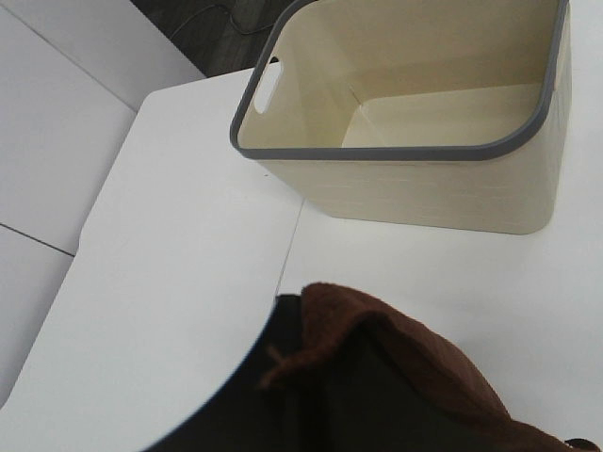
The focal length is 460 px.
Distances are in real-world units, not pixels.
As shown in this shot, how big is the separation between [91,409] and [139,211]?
387mm

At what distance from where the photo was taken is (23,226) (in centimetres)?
98.0

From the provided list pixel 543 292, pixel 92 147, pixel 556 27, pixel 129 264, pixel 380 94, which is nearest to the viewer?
pixel 556 27

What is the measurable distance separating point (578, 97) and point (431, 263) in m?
0.274

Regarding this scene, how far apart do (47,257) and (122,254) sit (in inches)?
7.73

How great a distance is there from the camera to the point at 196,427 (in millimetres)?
65

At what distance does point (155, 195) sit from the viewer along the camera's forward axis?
98.9cm

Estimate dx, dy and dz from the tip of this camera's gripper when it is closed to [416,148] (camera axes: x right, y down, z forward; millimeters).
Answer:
(108, -84, 309)

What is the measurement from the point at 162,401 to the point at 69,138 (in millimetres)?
672

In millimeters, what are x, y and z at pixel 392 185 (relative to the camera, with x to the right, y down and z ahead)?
(104, -22, 521)

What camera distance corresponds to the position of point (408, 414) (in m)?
0.067

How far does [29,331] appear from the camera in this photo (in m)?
0.983

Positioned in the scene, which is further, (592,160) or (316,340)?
(592,160)

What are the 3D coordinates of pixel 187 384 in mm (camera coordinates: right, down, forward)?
(-170, 271, 706)

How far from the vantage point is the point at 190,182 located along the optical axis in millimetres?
942

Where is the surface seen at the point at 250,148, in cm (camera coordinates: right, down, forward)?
(-6.6, -7.6, 61.4)

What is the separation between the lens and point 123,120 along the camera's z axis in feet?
4.053

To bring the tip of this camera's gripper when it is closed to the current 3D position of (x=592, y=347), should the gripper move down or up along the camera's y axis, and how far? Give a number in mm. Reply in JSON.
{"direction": "down", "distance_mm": 106}

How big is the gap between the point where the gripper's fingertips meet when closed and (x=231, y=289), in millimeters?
644

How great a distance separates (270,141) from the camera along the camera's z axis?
2.122 feet

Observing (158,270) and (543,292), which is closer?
(543,292)

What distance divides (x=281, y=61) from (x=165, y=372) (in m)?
0.510

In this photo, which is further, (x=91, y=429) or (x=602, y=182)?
(x=91, y=429)

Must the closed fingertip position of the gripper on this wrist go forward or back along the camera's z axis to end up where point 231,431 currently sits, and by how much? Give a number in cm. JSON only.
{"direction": "back", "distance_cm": 5.7}

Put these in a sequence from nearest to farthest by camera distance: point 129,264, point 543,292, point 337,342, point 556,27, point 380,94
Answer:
point 337,342
point 556,27
point 543,292
point 380,94
point 129,264

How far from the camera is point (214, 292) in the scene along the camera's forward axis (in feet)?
2.508

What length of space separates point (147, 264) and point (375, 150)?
59.4 centimetres
